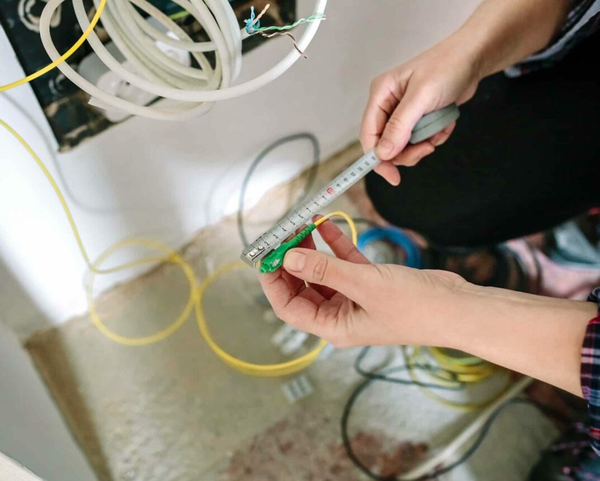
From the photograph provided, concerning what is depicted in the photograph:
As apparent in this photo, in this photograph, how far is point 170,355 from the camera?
41.3 inches

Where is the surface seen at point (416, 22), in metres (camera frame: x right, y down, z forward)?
(0.25, -0.46, 1.03)

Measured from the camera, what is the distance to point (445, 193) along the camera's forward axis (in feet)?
2.84

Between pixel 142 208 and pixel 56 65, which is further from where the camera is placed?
pixel 142 208

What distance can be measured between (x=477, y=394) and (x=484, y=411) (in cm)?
4

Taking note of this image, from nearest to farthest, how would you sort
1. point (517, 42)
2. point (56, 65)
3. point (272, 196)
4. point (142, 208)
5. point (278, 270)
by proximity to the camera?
point (56, 65) < point (278, 270) < point (517, 42) < point (142, 208) < point (272, 196)

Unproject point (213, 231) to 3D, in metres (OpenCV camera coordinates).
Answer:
(-0.20, -0.02, 1.14)

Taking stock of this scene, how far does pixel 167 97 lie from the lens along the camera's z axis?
1.69 feet

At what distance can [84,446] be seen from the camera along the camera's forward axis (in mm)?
962

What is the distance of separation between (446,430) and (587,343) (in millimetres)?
636

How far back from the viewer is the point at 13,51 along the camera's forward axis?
22.2 inches

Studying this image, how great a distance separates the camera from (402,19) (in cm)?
99

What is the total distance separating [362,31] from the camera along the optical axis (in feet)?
3.06

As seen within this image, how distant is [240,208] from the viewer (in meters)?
1.15

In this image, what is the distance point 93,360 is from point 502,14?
0.98 metres

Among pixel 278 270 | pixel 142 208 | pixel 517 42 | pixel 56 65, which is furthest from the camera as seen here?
pixel 142 208

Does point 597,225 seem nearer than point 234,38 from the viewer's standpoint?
No

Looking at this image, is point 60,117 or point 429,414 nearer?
point 60,117

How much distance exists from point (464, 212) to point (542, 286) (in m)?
0.44

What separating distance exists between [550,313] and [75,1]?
585 millimetres

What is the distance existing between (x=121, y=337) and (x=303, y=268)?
0.65m

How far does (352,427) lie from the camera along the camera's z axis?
1016mm

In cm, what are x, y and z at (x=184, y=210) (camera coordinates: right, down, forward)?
(-24, -6, 103)
